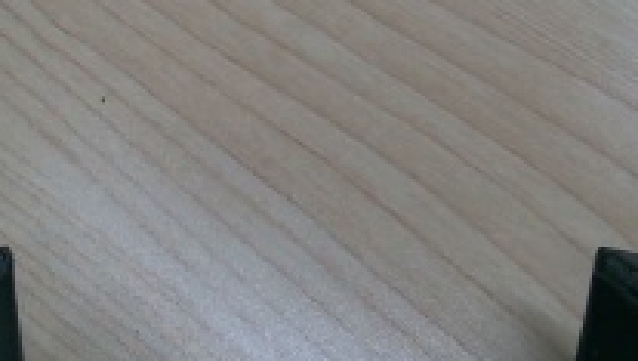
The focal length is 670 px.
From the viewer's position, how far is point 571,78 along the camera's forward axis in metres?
0.138

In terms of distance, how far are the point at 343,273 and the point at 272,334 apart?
1.6 centimetres

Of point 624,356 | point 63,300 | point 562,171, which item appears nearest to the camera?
point 624,356

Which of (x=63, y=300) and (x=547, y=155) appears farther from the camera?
(x=547, y=155)

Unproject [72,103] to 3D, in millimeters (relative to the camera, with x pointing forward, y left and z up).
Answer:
(124, 47, 15)

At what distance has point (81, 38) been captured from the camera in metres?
0.133

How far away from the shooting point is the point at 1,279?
0.075 m

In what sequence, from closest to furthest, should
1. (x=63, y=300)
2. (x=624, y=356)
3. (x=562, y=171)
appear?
1. (x=624, y=356)
2. (x=63, y=300)
3. (x=562, y=171)

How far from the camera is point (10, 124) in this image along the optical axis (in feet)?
0.394

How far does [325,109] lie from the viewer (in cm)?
12.9

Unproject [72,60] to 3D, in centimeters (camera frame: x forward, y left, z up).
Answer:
(13.0, 4.9, 2.4)

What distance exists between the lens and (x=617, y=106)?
0.135m

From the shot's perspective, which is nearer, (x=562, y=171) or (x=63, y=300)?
(x=63, y=300)

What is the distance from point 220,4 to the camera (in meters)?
0.142

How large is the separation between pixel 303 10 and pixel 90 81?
1.81 inches

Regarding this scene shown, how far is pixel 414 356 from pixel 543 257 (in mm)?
29

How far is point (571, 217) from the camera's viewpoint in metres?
0.120

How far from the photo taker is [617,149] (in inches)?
5.10

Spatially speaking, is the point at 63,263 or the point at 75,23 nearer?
the point at 63,263

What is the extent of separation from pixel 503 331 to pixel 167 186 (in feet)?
0.198

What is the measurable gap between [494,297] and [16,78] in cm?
9.6

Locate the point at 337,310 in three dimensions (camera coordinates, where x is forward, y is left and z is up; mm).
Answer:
(107, -3, -21)
